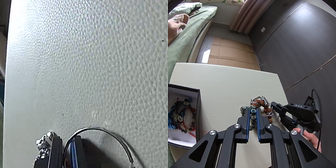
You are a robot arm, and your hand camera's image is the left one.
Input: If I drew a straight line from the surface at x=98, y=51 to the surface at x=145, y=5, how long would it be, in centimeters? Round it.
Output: 4 centimeters
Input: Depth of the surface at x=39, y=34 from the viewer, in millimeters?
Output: 142 millimeters
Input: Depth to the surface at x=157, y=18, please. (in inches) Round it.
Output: 3 inches
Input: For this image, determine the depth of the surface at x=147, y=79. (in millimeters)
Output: 75 millimeters
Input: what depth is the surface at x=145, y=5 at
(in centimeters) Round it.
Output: 7 centimeters
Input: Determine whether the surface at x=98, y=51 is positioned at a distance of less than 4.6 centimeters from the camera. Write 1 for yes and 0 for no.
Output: 0
